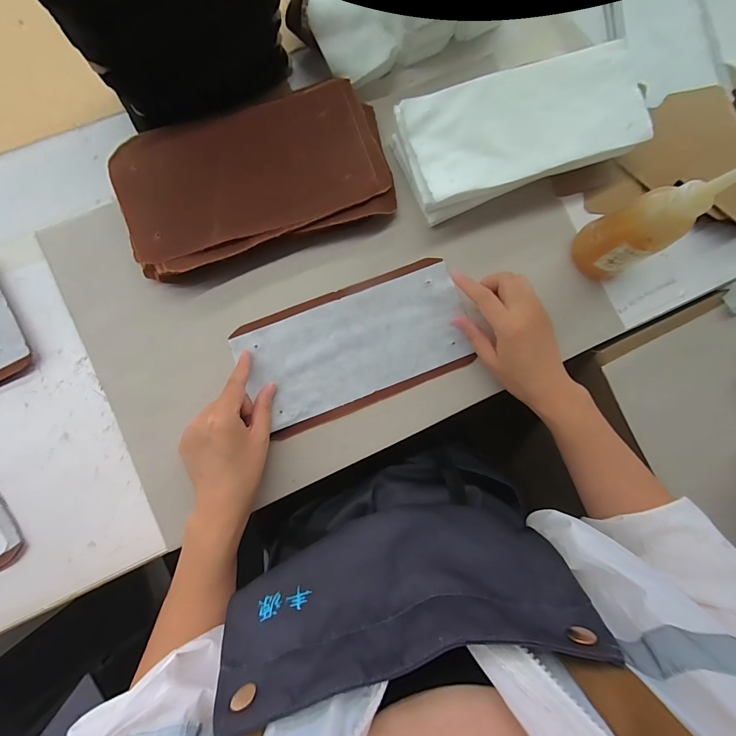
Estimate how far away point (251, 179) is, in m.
0.356
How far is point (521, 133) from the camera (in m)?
0.360
